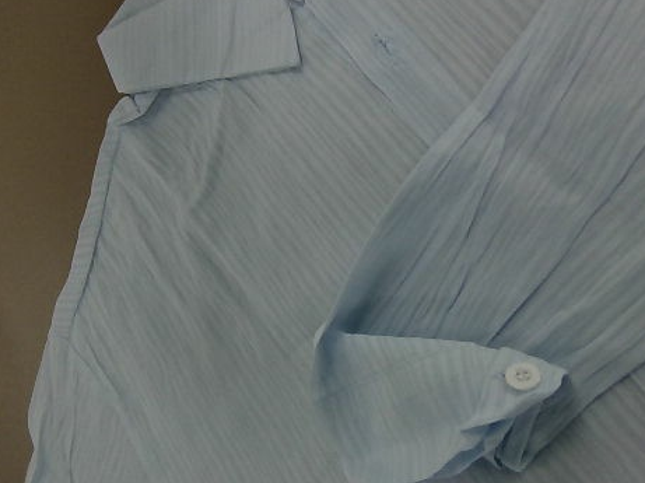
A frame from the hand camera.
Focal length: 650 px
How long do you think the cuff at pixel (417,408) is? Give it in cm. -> 9.3
